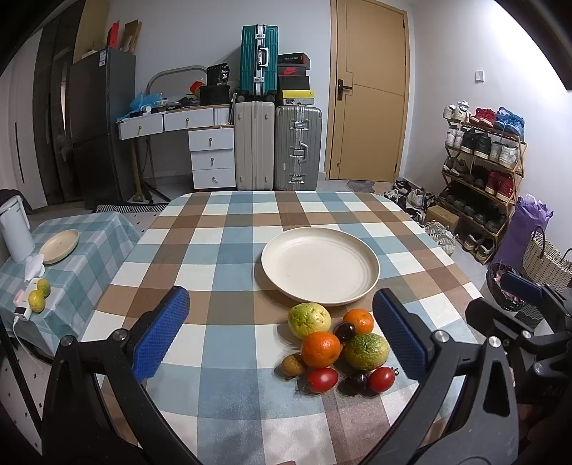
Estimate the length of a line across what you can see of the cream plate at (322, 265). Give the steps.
True size: about 21.3 cm
Opposite edges: (261, 255), (378, 276)
Apparent size = sqrt((378 - 261)^2 + (276 - 255)^2) = 119 px
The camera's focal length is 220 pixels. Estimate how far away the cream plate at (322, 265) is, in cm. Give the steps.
Distance = focal length * true size / apparent size = 220 * 21.3 / 119 = 39.4 cm
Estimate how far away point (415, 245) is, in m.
0.48
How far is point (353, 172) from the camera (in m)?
2.63
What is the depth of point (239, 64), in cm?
185.8
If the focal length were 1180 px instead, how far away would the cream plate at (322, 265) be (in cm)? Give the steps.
Distance = focal length * true size / apparent size = 1180 * 21.3 / 119 = 211.2 cm
